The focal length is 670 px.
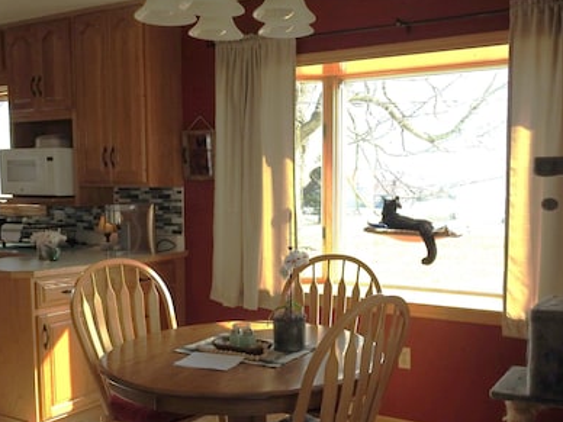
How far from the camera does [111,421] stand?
2505 millimetres

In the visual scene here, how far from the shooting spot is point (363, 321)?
10.8 feet

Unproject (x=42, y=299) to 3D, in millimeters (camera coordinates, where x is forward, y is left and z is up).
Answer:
(3311, 1160, -434)

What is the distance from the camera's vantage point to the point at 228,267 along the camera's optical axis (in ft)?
12.6

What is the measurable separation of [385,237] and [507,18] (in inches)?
51.9

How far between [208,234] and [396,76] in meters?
1.43

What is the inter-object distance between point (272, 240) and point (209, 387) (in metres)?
1.78

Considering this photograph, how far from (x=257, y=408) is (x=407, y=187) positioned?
2.07 metres

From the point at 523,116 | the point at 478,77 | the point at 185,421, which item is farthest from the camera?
the point at 478,77

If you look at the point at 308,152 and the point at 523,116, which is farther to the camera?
the point at 308,152

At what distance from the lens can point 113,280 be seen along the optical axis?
353 cm

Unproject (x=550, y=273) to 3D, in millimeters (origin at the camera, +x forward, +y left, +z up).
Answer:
(2839, -1156, -268)

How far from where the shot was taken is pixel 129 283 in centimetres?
376

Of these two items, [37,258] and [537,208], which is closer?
[537,208]

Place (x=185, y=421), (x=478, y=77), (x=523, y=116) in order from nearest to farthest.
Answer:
(x=185, y=421) → (x=523, y=116) → (x=478, y=77)

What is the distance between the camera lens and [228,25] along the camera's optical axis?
2.14m

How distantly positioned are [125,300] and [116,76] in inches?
66.5

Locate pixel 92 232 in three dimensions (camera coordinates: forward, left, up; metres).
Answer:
(4.60, 1.27, -0.15)

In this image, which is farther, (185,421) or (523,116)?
(523,116)

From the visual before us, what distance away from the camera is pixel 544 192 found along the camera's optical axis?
9.43ft

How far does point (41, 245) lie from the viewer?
3665mm

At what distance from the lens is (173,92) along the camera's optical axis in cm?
406

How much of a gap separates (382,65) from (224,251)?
1.34m
